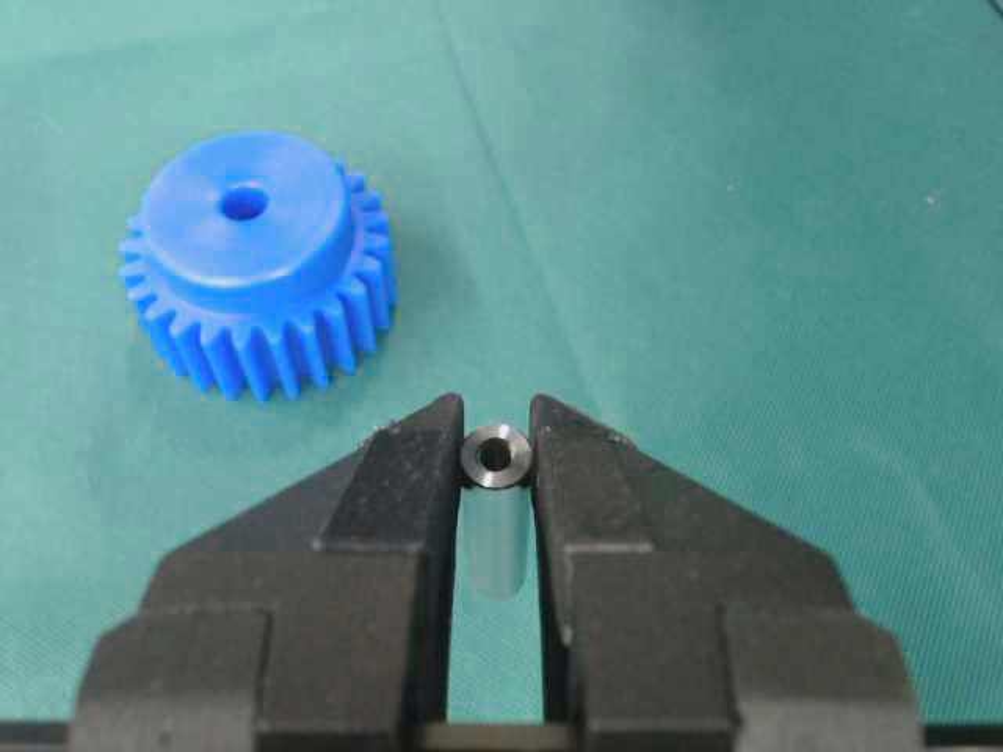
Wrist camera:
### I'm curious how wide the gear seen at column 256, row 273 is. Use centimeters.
7.8 cm

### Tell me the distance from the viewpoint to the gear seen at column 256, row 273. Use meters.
0.276 m

